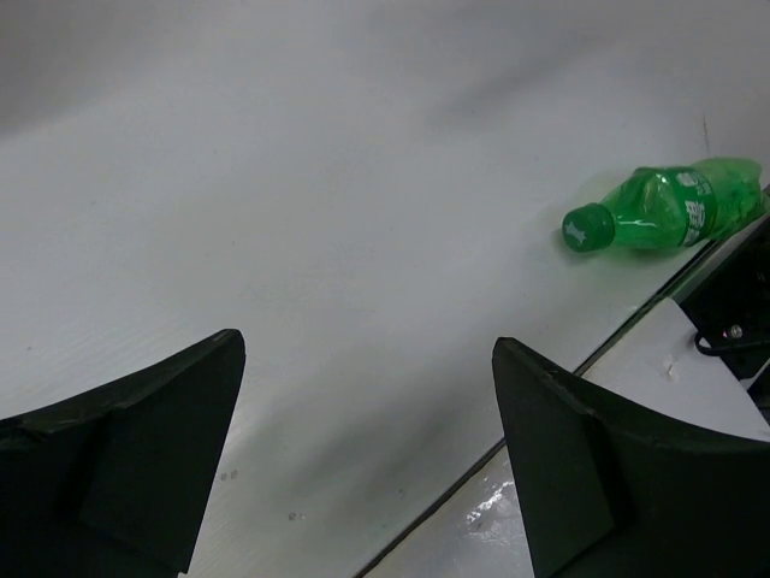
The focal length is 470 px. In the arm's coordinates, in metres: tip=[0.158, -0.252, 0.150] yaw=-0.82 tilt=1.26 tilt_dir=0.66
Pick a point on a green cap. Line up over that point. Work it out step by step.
Green cap: at (586, 225)
Where the gripper would land: (314, 402)
Error right in the picture ≈ 0.167 m
Error up in the picture ≈ 0.114 m
Picture right, in the arm's axes = (cos(yaw), sin(yaw)) = (cos(-0.82), sin(-0.82)) = (0.682, -0.731)
Picture up, in the arm's axes = (-sin(yaw), cos(yaw)) = (0.731, 0.682)
Move = error right × picture right + error up × picture up = 0.167 × (0.682, -0.731) + 0.114 × (0.731, 0.682) = (0.197, -0.044) m
Target = tip + move = (0.158, -0.252) + (0.197, -0.044) = (0.355, -0.296) m
Length of the move = √(0.197² + (-0.044)²) = 0.202 m
Lined up before moving (within 0.02 m)? 0.202 ≥ 0.02, so no
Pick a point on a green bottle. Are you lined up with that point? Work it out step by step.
Green bottle: at (667, 207)
Where the gripper would land: (314, 402)
Error right in the picture ≈ 0.218 m
Error up in the picture ≈ 0.126 m
Picture right, in the arm's axes = (cos(yaw), sin(yaw)) = (cos(-0.82), sin(-0.82)) = (0.682, -0.731)
Picture up, in the arm's axes = (-sin(yaw), cos(yaw)) = (0.731, 0.682)
Move = error right × picture right + error up × picture up = 0.218 × (0.682, -0.731) + 0.126 × (0.731, 0.682) = (0.241, -0.073) m
Target = tip + move = (0.158, -0.252) + (0.241, -0.073) = (0.399, -0.325) m
Length of the move = √(0.241² + (-0.073)²) = 0.252 m
Lined up (within 0.02 m)? 0.252 ≥ 0.02, so no
